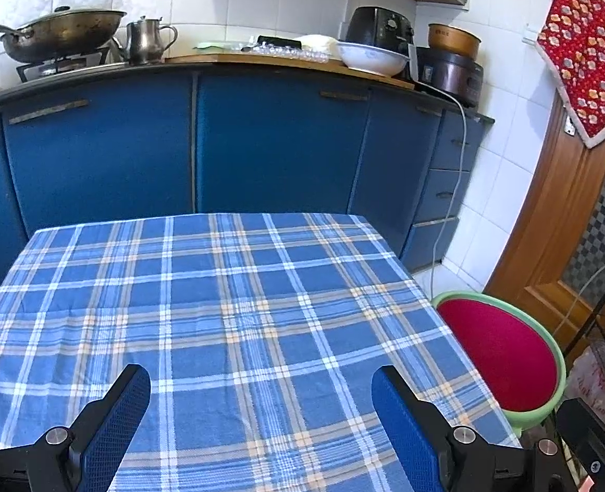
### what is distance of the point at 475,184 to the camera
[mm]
It's roughly 1348 millimetres from the lens.

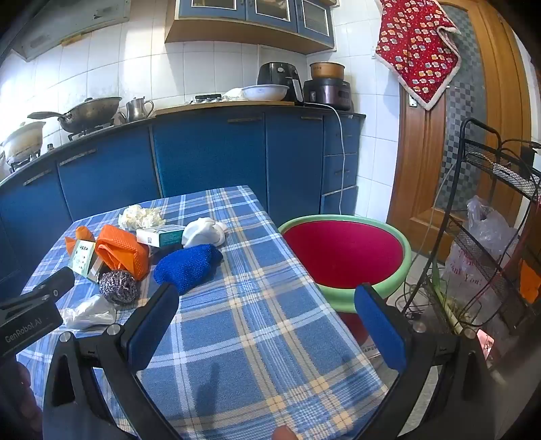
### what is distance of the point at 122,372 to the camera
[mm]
It's roughly 39 millimetres from the lens.

